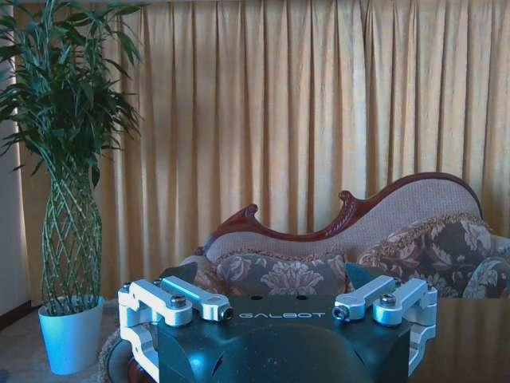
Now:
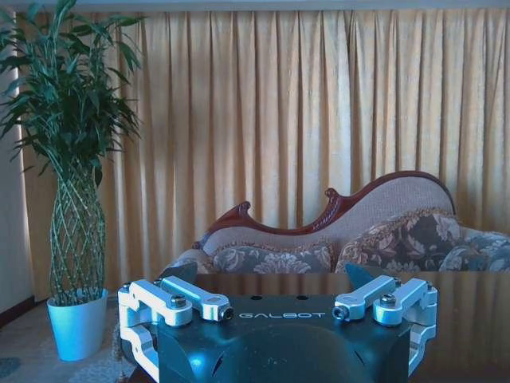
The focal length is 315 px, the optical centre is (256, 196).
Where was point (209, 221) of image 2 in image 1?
[214, 225]
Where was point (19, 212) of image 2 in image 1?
[15, 213]
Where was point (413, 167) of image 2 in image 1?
[433, 169]
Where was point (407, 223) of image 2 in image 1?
[431, 231]
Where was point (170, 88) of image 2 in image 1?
[174, 83]
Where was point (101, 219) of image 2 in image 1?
[97, 221]
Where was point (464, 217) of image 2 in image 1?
[493, 224]
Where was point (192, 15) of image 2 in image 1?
[197, 6]
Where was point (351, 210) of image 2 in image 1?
[367, 215]
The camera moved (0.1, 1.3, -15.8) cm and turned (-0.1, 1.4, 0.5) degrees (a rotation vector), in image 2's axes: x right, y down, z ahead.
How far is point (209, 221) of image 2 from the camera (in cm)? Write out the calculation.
In image 1: (214, 225)
Lens distortion: small
Corrected for the turn = (214, 225) rotated by (0.1, -1.4, -0.5) degrees = (206, 225)
Shift in y = 225 - 221 = 4 px, too small to triangulate
Depth by eye: about 259.3 cm
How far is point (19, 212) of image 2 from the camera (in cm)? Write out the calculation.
In image 1: (15, 213)
Lens distortion: small
Corrected for the turn = (15, 213) rotated by (0.1, -1.4, -0.5) degrees = (3, 215)
Shift in x = 3 - 19 = -16 px
Pixels from centre = 3 - 256 = -253 px
Depth = (focal length * move right - pixels from centre * move ahead) / shift = (315 * 0.1 - (-253) * (-15.8)) / (-16) = (31.5 - 3997.4) / (-16) = -3965.9 / (-16) = 247.9 cm
